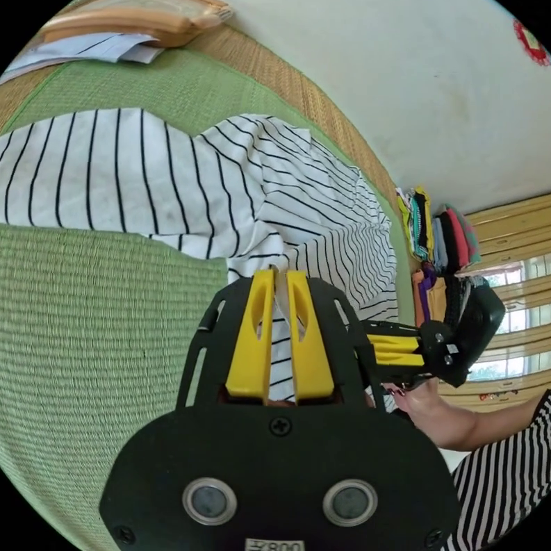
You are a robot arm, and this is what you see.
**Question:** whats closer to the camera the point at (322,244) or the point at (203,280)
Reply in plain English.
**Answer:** Should be the point at (203,280).

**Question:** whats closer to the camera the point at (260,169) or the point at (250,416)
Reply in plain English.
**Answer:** Should be the point at (250,416).

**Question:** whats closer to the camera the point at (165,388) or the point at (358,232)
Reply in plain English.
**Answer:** Should be the point at (165,388).

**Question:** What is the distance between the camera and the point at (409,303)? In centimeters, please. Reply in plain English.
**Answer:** It's about 74.9 centimetres away.

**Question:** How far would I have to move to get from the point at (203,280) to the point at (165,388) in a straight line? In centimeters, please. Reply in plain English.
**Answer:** Just about 11.2 centimetres.

